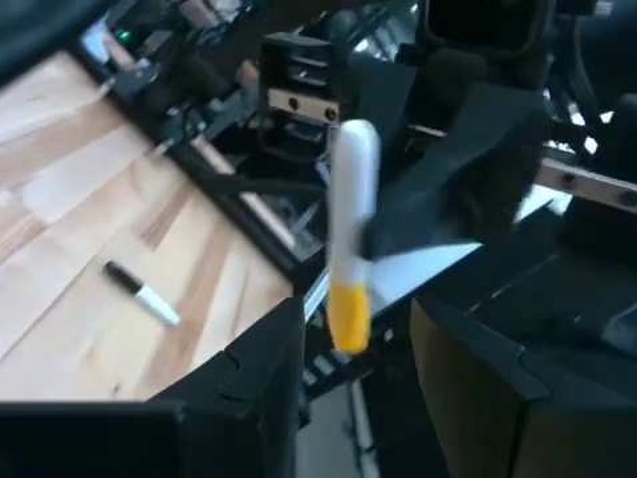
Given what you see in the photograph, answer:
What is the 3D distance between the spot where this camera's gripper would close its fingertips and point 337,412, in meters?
2.630

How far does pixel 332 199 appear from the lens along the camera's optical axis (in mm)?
119

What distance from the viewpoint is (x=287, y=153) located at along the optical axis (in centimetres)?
22.3

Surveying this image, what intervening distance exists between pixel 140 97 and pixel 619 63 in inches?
23.41

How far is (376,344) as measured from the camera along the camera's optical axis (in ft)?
2.793

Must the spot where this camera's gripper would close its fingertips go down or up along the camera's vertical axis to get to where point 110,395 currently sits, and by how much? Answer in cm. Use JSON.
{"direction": "down", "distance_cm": 9.8}

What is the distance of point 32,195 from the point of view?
1.241 ft

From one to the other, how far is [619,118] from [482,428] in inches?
5.11

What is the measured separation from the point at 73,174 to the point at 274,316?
43.4 cm

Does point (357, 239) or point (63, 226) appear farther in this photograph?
point (63, 226)

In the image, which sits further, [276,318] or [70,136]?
[70,136]

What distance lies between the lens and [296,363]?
3.47 inches

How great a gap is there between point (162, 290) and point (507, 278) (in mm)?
2588

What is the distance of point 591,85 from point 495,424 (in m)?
0.195

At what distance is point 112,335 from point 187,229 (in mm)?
234

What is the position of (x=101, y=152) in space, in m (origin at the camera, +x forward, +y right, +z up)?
(0.509, -0.257, 0.103)

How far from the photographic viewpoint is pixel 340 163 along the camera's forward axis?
0.111 m

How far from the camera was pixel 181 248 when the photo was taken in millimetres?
531

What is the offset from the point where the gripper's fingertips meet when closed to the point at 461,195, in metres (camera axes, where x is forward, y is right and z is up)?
(0.048, 0.041, 0.036)

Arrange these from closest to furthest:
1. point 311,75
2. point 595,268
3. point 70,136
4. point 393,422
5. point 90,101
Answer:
point 595,268 < point 311,75 < point 70,136 < point 90,101 < point 393,422

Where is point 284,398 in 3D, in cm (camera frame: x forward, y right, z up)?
(7.7, -0.6, -2.9)

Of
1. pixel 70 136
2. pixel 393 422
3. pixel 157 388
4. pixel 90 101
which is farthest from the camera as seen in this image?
pixel 393 422

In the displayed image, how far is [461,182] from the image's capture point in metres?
0.149

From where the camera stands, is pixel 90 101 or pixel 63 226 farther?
pixel 90 101

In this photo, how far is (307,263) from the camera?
74.9cm

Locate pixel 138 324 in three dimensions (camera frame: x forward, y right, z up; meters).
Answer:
(0.392, -0.164, -0.078)

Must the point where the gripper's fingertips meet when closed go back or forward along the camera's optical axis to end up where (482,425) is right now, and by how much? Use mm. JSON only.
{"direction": "back", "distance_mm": 40}
